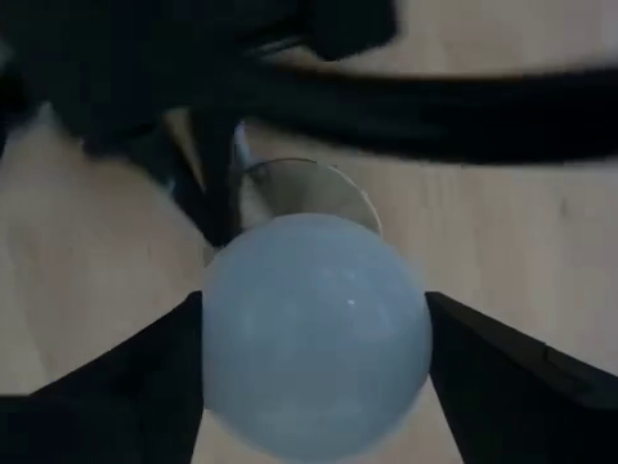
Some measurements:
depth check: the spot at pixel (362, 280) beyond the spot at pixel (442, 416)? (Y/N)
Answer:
N
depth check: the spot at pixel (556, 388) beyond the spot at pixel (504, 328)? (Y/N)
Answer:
N
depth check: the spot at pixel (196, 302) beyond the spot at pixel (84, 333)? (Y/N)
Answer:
N
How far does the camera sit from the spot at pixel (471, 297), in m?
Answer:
0.25
